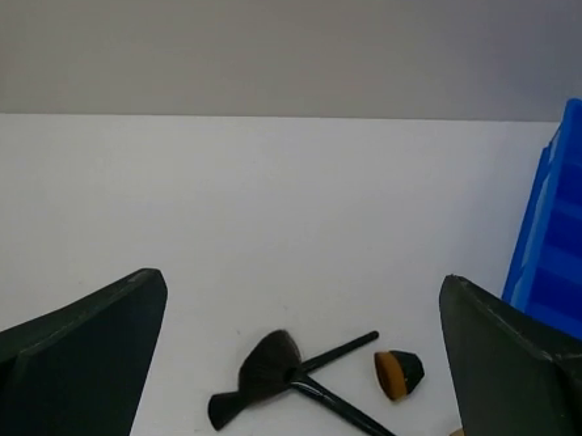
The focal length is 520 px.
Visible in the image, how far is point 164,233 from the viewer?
0.562m

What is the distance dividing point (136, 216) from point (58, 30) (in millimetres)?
223

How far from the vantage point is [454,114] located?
0.695 metres

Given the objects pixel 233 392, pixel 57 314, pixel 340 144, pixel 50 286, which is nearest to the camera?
pixel 57 314

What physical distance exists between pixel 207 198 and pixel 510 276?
0.343m

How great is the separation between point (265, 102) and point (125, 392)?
1.896ft

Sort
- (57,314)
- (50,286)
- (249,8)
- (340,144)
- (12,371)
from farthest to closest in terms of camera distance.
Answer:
(340,144), (249,8), (50,286), (57,314), (12,371)

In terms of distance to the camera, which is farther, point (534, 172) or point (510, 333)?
point (534, 172)

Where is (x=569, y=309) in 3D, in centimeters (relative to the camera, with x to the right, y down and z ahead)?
(28.6, 9.4, 50.9)

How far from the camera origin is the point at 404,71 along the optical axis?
635mm

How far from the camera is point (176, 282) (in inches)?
20.74

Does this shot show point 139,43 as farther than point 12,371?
Yes

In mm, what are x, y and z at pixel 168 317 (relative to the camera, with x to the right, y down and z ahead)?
(-118, 96, 503)

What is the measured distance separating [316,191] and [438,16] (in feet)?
0.794

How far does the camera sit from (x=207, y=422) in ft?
1.457

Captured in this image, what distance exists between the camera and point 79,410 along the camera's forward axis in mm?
102

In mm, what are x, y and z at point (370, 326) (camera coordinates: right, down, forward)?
(79, 107, 504)

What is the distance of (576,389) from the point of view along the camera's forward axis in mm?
67

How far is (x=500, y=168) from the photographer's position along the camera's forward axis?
645 millimetres

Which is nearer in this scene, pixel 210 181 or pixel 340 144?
pixel 210 181

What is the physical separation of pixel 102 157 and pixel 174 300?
220 mm

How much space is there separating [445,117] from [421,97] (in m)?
0.053

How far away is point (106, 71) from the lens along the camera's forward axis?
628mm
